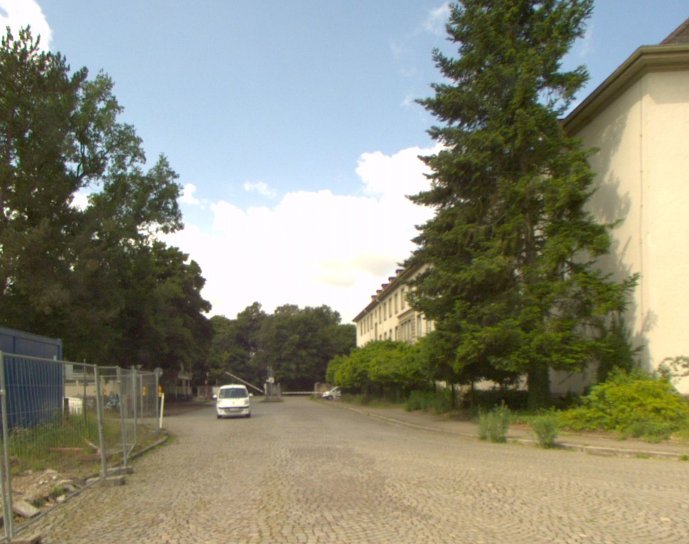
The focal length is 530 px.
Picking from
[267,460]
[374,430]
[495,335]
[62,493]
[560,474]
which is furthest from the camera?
[374,430]

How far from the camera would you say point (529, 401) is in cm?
2057

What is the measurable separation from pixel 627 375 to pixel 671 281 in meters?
3.89

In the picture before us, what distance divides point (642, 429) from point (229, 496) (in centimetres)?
1156

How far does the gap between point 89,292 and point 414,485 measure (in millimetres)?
28218

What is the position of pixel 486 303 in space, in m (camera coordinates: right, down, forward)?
(4.62, 1.23, 19.43)

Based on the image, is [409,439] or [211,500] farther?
[409,439]

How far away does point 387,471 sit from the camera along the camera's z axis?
31.3 ft

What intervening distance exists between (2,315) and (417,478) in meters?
35.7

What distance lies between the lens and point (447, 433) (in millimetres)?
17994

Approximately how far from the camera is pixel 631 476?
9.48 metres

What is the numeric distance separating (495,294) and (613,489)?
15.2 metres

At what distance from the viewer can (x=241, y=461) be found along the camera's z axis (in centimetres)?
1106

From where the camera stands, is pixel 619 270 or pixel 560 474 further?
pixel 619 270

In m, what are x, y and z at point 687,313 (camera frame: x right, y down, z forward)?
(10.86, 1.63, 19.59)

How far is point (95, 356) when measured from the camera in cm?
3931

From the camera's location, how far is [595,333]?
2245 cm

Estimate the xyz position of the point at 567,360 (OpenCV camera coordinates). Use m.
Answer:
(6.81, 2.91, 17.94)

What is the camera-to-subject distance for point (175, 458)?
11548 mm

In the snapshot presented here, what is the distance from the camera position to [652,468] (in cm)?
1063

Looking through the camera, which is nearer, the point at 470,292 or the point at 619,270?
the point at 470,292

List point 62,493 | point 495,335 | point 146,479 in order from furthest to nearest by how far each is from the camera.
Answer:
1. point 495,335
2. point 146,479
3. point 62,493

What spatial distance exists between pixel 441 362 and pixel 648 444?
7.47 m
